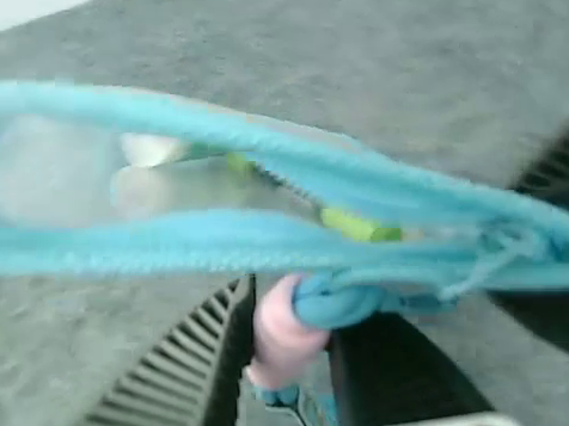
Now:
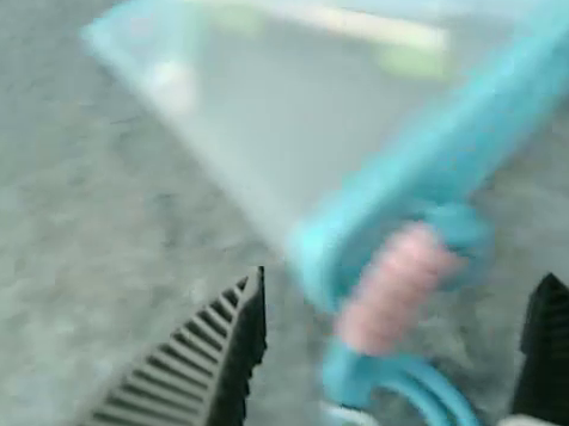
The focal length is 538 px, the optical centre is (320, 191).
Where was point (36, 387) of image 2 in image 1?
[86, 386]
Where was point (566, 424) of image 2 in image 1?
on the gripper
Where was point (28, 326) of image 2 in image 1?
[93, 324]
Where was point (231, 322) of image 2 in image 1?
on the gripper
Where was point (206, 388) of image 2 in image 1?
on the gripper
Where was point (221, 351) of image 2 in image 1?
on the gripper
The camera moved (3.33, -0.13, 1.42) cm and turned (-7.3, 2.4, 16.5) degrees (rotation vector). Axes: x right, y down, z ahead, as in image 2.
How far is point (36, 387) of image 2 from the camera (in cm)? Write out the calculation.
Same point in image 1: (86, 386)
Lens distortion: small
With the camera's turn undone = (86, 386) rotated by (7.3, -2.4, -16.5) degrees = (124, 374)
Shift in x = 124 - 36 = 88 px
Pixels from centre = 124 - 320 = -196 px
Depth = (focal length * move right - pixels from centre * move ahead) / shift = (538 * 3.33 - (-196) * 1.42) / 88 = (1791.54 - (-278.32)) / 88 = 2069.86 / 88 = 23.5 cm
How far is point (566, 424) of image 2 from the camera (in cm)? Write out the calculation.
Same point in image 1: it moves with the camera, so can't triangulate
Depth by eye ≈ 8.0 cm
